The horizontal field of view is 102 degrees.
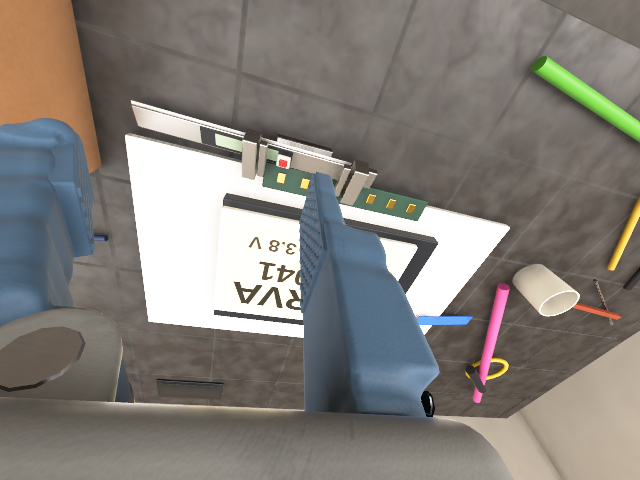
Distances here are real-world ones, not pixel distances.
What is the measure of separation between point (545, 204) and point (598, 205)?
10.5 centimetres

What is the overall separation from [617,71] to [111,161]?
0.701m

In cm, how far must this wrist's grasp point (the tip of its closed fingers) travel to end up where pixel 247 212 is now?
25.3

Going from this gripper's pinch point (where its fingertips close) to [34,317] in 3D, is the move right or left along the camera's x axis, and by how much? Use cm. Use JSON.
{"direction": "left", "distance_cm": 4.0}

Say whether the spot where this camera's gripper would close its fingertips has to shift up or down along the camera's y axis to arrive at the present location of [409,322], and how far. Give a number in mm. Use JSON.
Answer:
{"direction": "down", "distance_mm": 43}

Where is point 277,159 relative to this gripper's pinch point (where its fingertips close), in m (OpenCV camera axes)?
(-0.048, -0.083, 0.199)

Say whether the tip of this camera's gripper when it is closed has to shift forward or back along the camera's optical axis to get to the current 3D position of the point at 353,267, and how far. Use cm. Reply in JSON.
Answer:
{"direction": "back", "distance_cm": 7.0}

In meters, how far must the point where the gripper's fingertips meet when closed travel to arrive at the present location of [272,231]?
0.260

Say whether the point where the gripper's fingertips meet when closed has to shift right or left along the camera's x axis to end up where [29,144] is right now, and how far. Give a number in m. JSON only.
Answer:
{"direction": "left", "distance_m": 0.084}

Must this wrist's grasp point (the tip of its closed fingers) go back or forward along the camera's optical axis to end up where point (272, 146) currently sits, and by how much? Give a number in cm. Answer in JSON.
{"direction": "forward", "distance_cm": 19.6}

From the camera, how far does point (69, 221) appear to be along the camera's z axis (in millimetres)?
80

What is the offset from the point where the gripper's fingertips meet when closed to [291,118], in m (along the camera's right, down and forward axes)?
(-0.030, -0.141, 0.207)

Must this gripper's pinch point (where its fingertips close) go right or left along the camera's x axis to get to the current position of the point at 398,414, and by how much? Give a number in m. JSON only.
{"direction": "right", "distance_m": 0.022}

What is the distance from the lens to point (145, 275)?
0.465 metres

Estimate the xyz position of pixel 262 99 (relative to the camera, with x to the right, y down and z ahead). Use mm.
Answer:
(-74, -181, 334)

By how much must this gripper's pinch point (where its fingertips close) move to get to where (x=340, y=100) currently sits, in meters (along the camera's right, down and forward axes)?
(0.036, -0.161, 0.199)

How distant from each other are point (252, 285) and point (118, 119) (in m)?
0.300

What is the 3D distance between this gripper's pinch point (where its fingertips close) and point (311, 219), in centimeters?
3.6

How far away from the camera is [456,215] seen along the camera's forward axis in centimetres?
44.1

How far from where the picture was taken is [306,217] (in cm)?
12.3
